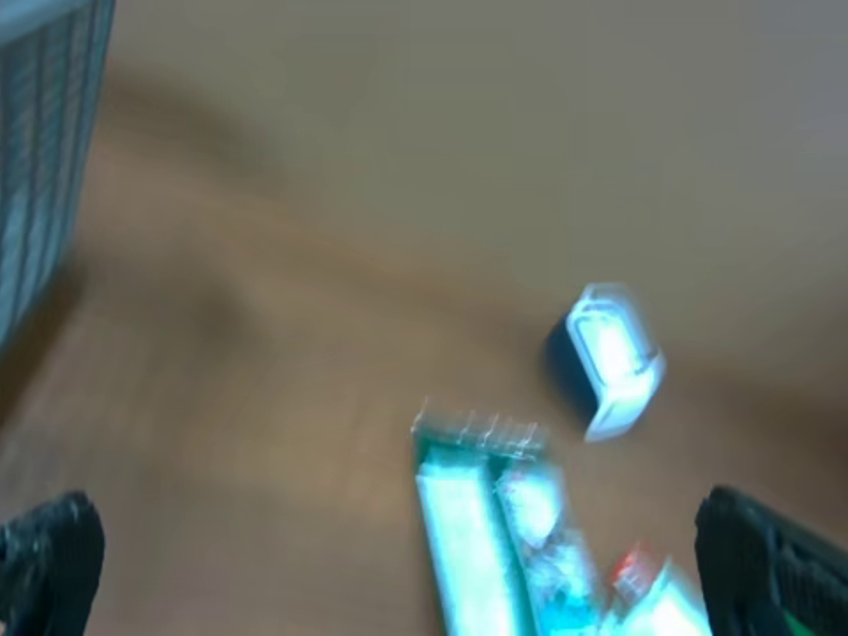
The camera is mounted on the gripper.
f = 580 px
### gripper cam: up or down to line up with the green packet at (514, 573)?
Down

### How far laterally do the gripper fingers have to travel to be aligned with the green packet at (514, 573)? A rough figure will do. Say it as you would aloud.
Right eight centimetres

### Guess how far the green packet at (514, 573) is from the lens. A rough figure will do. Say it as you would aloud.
Forty-one centimetres

